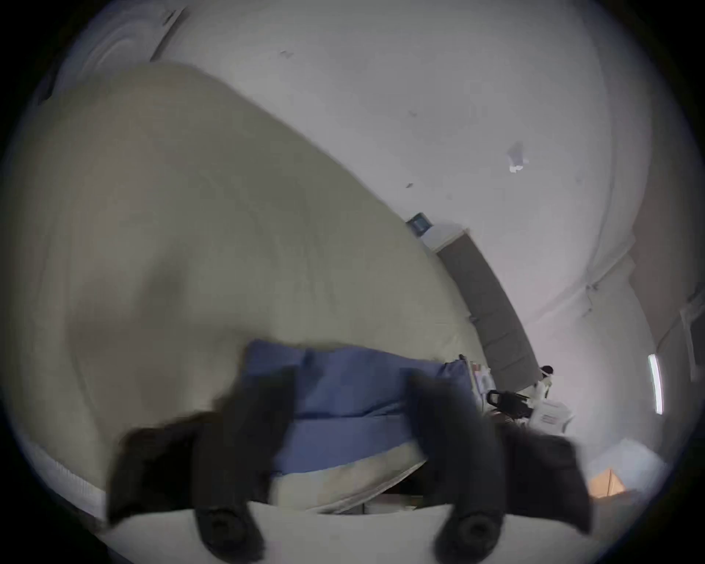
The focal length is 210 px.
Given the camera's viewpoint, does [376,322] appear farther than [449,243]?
No

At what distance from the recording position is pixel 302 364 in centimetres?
21.9

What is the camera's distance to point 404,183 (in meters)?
1.128

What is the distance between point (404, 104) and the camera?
751mm

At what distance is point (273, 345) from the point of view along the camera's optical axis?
0.674 feet

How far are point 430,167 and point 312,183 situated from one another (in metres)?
0.888

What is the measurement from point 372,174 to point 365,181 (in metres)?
0.054

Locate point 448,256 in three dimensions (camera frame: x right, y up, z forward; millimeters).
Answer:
(700, 198, 1425)

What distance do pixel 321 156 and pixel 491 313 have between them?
48.45 inches

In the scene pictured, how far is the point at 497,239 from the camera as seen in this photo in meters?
1.613

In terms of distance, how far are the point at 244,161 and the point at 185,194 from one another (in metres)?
0.182

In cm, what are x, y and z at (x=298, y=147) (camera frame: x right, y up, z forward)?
(-18.9, 46.8, 60.7)

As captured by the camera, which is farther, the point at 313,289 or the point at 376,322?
the point at 376,322

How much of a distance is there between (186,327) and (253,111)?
0.776 meters

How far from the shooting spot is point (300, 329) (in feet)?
0.842

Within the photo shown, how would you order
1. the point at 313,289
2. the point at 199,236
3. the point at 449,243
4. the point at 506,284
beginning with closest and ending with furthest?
the point at 199,236 → the point at 313,289 → the point at 449,243 → the point at 506,284

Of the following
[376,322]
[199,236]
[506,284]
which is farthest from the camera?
[506,284]

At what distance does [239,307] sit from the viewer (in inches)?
8.13

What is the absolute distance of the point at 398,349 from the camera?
1.347 ft

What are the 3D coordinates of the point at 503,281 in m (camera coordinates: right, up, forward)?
(1.927, 0.019, 2.214)

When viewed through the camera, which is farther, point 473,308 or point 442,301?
point 473,308

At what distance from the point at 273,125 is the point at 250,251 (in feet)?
2.101

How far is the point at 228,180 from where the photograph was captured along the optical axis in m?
0.277
